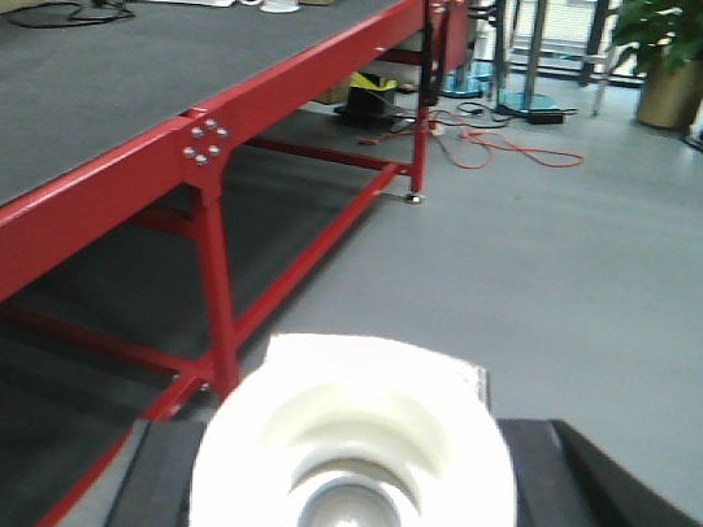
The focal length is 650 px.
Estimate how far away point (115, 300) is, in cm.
202.0
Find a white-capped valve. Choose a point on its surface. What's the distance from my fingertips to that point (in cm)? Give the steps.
Where the fingertips would meet: pixel (347, 453), depth ≈ 12.0 cm
White-capped valve: pixel (351, 493), depth ≈ 11.5 cm
Ahead = object depth - fingertip depth = 11.5 - 12.0 = -0.5 cm
Right of the fingertips ≈ 0.1 cm
Down from the fingertips ≈ 0.6 cm
Straight-line distance = √(ahead² + right² + down²) = √((-0.5)² + 0.1² + 0.6²) = 0.8 cm
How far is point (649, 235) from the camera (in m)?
2.382
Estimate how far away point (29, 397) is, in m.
1.632
